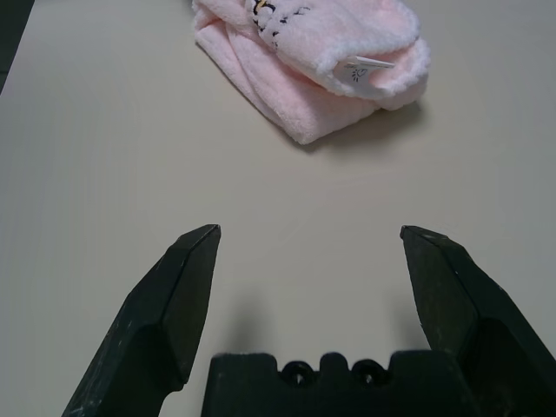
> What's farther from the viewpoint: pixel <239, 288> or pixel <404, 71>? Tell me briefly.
That would be pixel <404, 71>.
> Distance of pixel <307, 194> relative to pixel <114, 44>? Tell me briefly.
They're about 194mm apart.
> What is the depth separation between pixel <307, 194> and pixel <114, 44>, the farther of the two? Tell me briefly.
Estimated 62mm.
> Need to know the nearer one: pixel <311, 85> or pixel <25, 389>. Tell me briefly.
Pixel <25, 389> is the nearer one.
